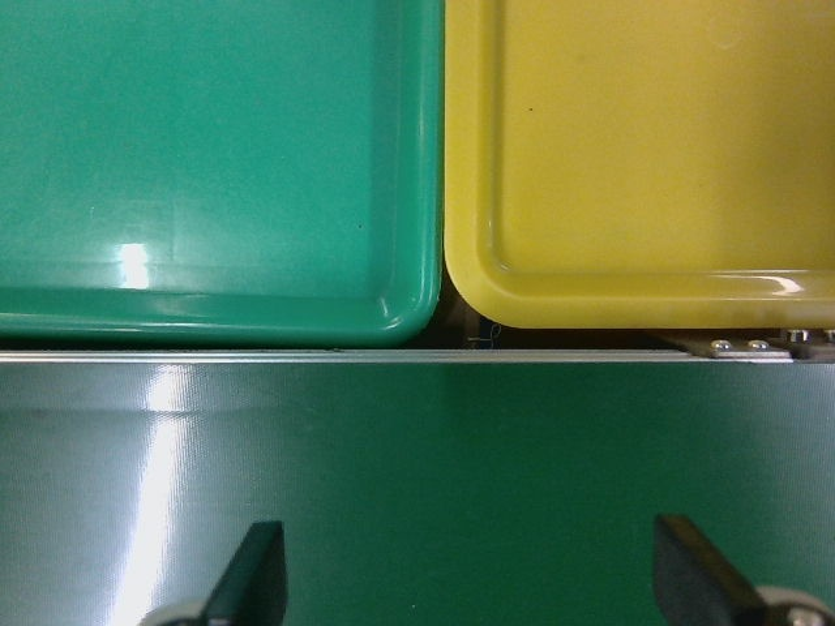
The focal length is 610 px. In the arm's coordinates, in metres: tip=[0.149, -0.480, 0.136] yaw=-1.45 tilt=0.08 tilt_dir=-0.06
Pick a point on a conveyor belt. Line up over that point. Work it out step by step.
Conveyor belt: pixel (419, 442)
Where the gripper would land: (449, 458)
Error right in the image ≈ -0.011 m
Error up in the image ≈ 0.006 m
Image right, in the arm's axes = (cos(yaw), sin(yaw)) = (cos(-1.45), sin(-1.45)) = (0.121, -0.993)
Image up, in the arm's axes = (-sin(yaw), cos(yaw)) = (0.993, 0.121)
Move = error right × image right + error up × image up = -0.011 × (0.121, -0.993) + 0.006 × (0.993, 0.121) = (0.005, 0.012) m
Target = tip + move = (0.149, -0.480) + (0.005, 0.012) = (0.154, -0.468) m
Distance to move = √(0.005² + 0.012²) = 0.013 m
Lined up to begin with (within 0.02 m)? 0.013 < 0.02, so yes
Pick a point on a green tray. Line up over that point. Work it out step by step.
Green tray: pixel (210, 129)
Where the gripper would land: (449, 458)
Error right in the image ≈ -0.105 m
Error up in the image ≈ 0.141 m
Image right, in the arm's axes = (cos(yaw), sin(yaw)) = (cos(-1.45), sin(-1.45)) = (0.121, -0.993)
Image up, in the arm's axes = (-sin(yaw), cos(yaw)) = (0.993, 0.121)
Move = error right × image right + error up × image up = -0.105 × (0.121, -0.993) + 0.141 × (0.993, 0.121) = (0.127, 0.121) m
Target = tip + move = (0.149, -0.480) + (0.127, 0.121) = (0.276, -0.359) m
Distance to move = √(0.127² + 0.121²) = 0.175 m
Lined up to begin with (within 0.02 m)? 0.175 ≥ 0.02, so no
